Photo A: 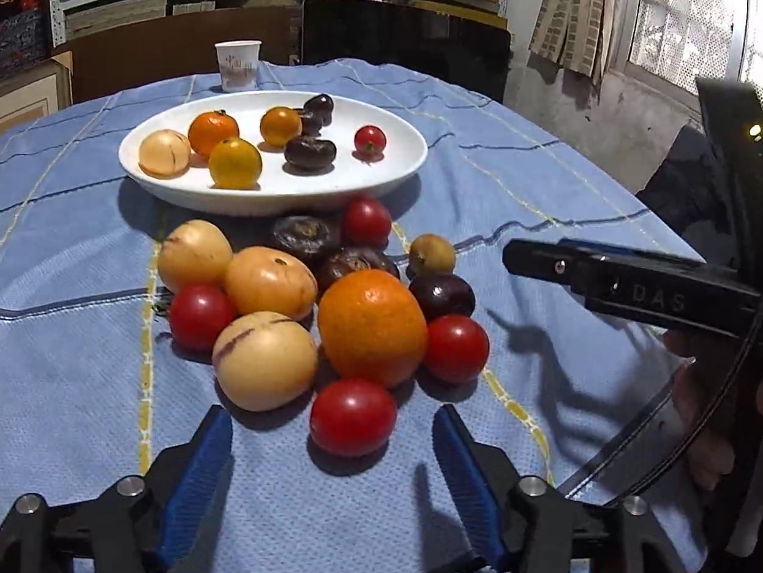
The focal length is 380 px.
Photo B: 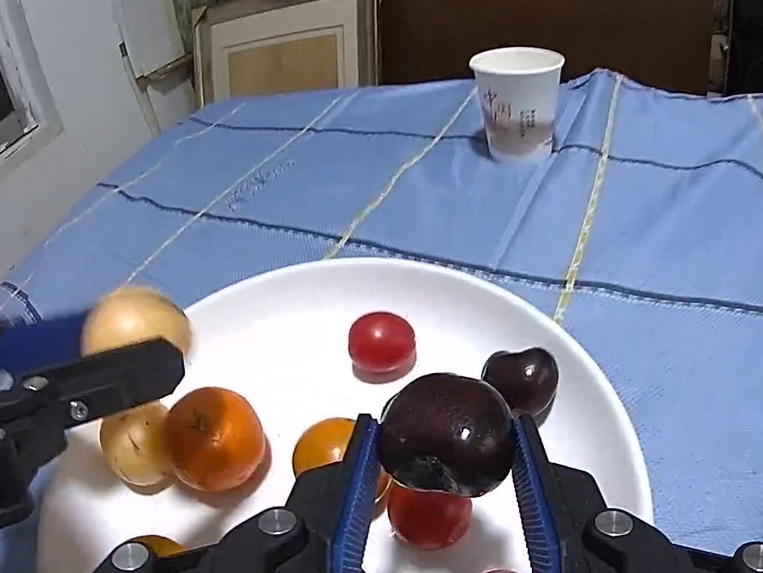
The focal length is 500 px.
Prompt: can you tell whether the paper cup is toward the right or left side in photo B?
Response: right

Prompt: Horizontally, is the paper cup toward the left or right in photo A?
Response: left

